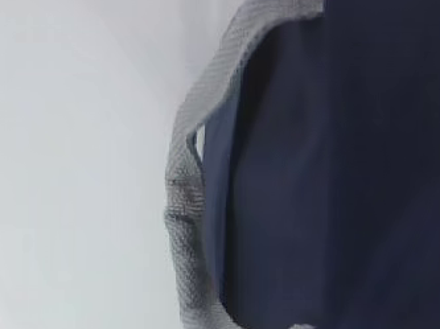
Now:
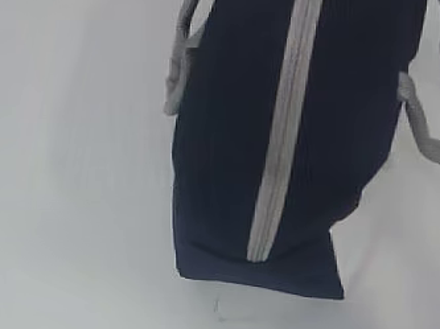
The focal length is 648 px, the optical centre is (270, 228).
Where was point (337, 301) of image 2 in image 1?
out of view
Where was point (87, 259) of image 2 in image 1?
out of view
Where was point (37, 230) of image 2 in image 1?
out of view
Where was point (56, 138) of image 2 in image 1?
out of view
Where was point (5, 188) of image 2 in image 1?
out of view
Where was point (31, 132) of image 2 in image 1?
out of view
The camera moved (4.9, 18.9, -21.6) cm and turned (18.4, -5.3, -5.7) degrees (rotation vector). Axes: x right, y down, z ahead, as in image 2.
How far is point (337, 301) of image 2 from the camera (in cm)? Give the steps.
Match in image 1: out of view, so can't triangulate
Estimated depth ~ 51.4 cm
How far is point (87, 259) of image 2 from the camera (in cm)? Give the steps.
Match in image 1: out of view, so can't triangulate
Estimated depth ~ 54.6 cm
